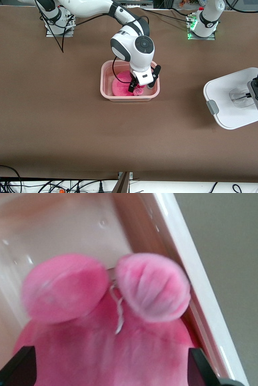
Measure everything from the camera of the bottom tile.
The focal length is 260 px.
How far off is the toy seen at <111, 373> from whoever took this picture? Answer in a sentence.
The toy seen at <111, 373> has a depth from the camera of 18.5 cm.
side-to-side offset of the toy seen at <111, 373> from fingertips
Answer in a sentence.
Measured sideways from the fingers, the position of the toy seen at <111, 373> is 0.4 cm left.
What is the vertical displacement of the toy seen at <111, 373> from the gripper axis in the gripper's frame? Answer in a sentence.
The TCP, moving up or down in the tool frame to center on the toy seen at <111, 373>, needs to go 2.4 cm down.
